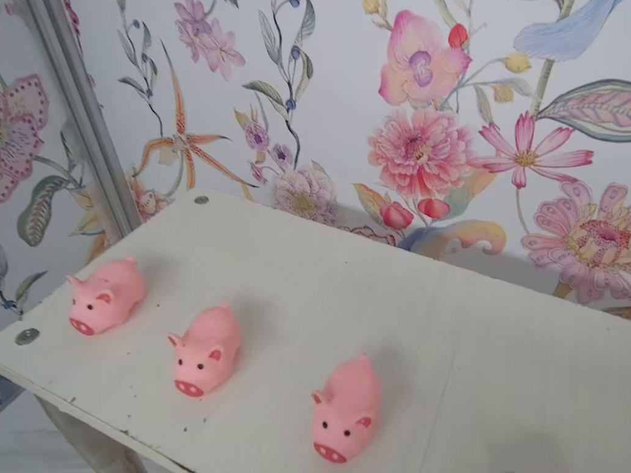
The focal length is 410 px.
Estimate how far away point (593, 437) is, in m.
0.221
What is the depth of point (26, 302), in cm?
62.6
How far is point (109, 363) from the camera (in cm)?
24.0
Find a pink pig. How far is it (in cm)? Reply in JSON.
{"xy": [113, 290], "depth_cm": 24.8}
